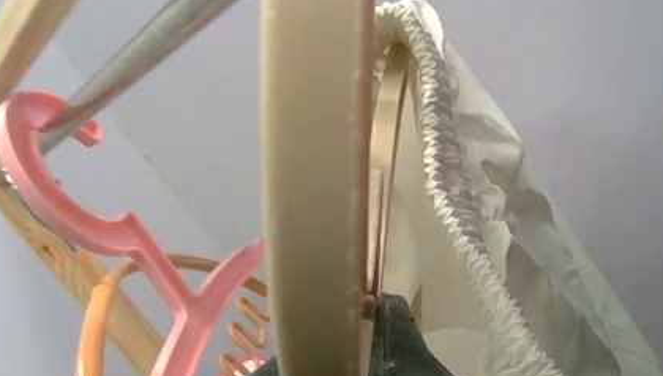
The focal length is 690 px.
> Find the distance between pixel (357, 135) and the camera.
It's roughly 0.062 meters from the lens.
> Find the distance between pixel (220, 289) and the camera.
It's roughly 0.311 meters from the lens.
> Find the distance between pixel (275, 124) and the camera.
It's roughly 0.063 meters from the lens.
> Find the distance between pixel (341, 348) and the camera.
It's roughly 0.067 meters from the lens.
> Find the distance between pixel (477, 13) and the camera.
It's roughly 0.372 meters from the lens.
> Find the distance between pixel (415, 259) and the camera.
It's roughly 0.188 meters from the lens.
